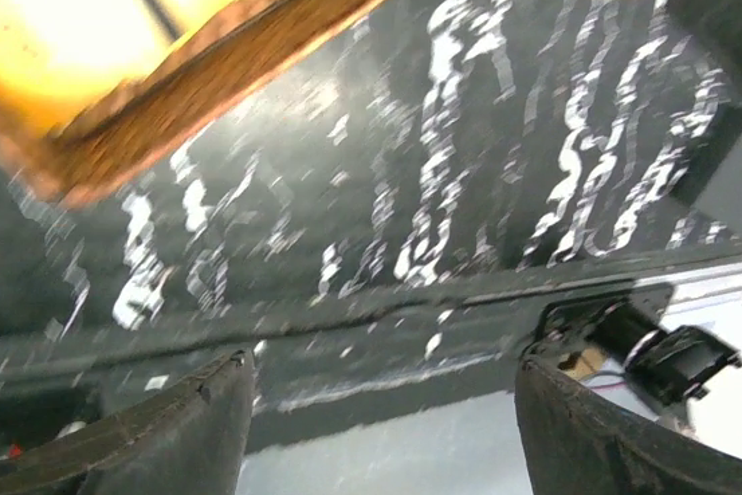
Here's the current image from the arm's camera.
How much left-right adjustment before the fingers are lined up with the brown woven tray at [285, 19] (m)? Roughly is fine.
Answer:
0.05 meters to the left.
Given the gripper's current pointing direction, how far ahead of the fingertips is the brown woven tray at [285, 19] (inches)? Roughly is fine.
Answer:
8 inches.
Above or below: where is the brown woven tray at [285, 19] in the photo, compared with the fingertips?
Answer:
Above.
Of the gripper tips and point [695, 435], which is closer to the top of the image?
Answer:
The gripper tips.
